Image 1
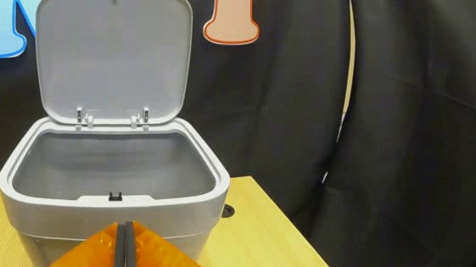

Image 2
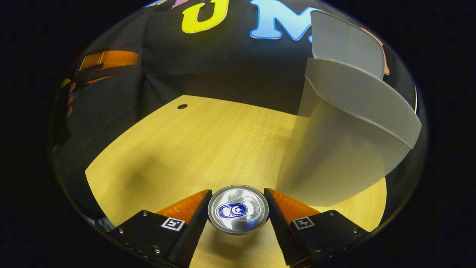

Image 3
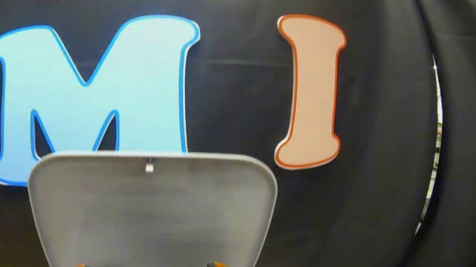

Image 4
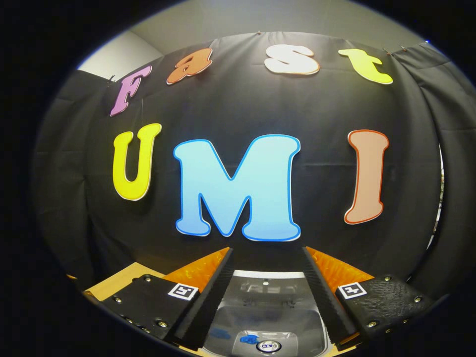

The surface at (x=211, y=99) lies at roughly 0.419 metres from the camera.
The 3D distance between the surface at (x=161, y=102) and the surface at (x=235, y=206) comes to 0.500 metres.
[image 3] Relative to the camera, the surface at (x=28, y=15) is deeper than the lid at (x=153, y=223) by 0.120 metres.
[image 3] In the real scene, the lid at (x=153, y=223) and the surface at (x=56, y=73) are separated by 0.301 metres, point to point.
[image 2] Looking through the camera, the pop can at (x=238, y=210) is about 0.099 metres away.
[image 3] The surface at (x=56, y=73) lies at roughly 0.320 metres from the camera.
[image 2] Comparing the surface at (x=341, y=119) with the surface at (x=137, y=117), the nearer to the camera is the surface at (x=341, y=119).
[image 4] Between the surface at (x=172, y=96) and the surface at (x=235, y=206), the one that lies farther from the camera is the surface at (x=172, y=96).
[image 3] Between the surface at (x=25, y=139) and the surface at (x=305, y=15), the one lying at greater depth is the surface at (x=305, y=15).
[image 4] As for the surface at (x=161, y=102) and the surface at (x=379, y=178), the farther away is the surface at (x=161, y=102).
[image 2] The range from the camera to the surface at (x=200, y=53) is 0.447 metres.
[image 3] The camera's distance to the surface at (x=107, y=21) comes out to 0.342 metres.
